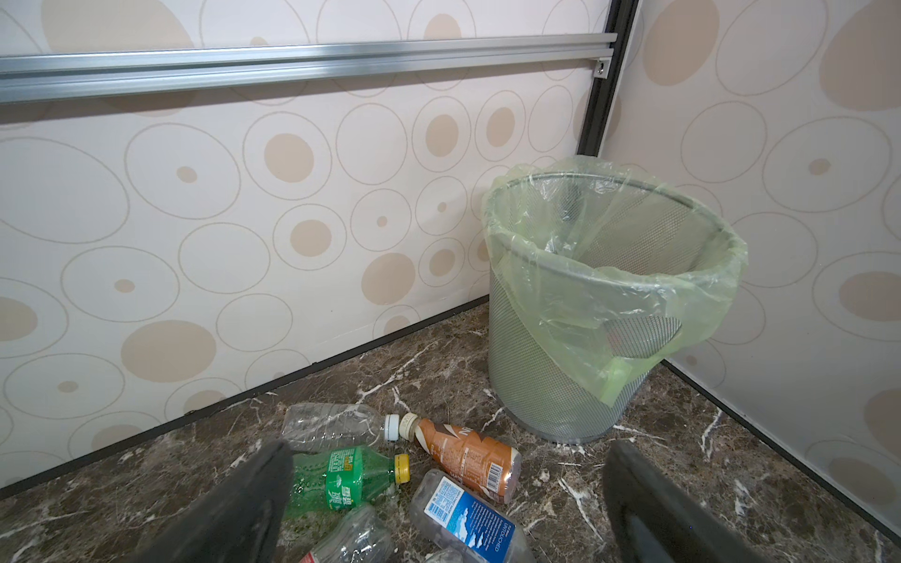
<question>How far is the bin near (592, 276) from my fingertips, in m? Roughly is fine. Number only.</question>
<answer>0.21</answer>
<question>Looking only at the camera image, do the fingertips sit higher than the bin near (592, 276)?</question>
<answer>no</answer>
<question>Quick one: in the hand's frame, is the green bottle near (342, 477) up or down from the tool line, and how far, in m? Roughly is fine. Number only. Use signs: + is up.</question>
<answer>-0.26</answer>
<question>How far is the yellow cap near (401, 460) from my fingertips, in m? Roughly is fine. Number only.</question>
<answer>0.34</answer>
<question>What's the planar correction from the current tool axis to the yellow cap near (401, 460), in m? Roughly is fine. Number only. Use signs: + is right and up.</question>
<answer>(-0.05, -0.27)</answer>
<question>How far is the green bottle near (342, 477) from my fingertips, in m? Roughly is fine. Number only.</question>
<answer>0.33</answer>
